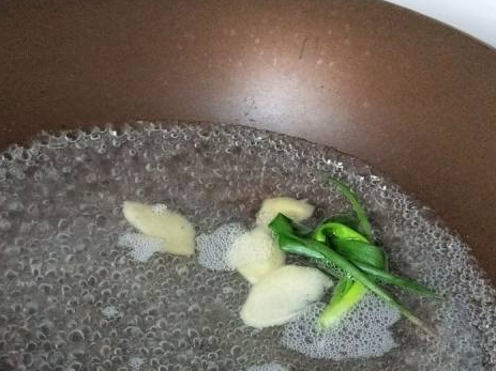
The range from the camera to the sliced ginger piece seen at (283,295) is 43 cm.
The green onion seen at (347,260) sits 43 cm from the camera.
